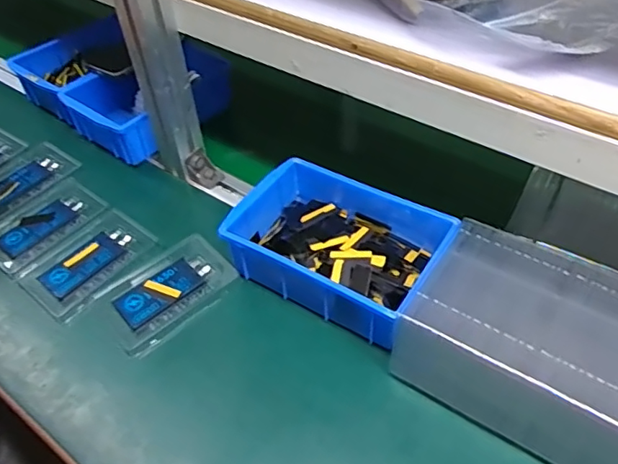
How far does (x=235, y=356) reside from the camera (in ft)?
1.651

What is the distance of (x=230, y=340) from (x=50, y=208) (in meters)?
0.277

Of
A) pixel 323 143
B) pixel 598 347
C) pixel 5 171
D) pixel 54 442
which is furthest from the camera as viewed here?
pixel 323 143

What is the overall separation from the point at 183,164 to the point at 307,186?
0.157 m

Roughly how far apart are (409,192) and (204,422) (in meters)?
0.635

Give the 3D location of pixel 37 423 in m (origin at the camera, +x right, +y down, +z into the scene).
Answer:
(-0.231, 0.162, 0.456)

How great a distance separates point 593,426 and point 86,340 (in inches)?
17.08

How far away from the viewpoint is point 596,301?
0.422 meters

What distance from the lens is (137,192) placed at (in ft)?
2.202

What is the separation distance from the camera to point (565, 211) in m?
0.496

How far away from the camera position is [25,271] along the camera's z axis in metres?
0.563

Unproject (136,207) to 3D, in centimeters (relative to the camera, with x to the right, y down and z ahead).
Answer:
(-20.8, -2.9, 65.7)

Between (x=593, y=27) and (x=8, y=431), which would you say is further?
(x=8, y=431)

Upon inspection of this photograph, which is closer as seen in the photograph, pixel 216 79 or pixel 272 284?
pixel 272 284

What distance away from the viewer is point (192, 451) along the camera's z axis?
1.440ft

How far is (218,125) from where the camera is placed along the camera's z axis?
33.73 inches

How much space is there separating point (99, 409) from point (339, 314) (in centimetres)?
22.4

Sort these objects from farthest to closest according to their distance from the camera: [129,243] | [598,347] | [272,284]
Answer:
[129,243] > [272,284] > [598,347]

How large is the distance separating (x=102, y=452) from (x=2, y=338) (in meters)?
0.165

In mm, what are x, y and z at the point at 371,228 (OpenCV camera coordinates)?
(63, -4, 566)

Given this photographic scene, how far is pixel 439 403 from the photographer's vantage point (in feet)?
1.515

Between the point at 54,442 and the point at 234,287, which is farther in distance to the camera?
the point at 234,287

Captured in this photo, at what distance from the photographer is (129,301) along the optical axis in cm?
53.4
